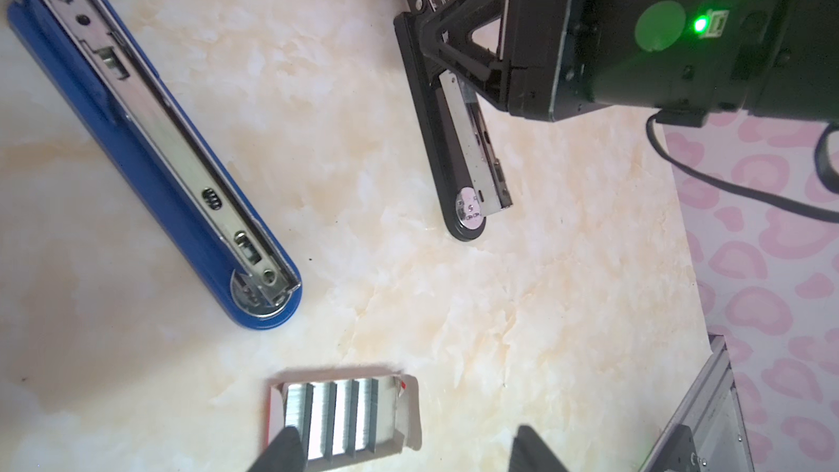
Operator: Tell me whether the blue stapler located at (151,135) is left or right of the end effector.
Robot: Left.
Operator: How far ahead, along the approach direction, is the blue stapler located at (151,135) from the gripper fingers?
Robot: 0.078 m.
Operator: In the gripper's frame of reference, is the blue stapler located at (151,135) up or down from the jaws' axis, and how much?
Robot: Up: 0.061 m.
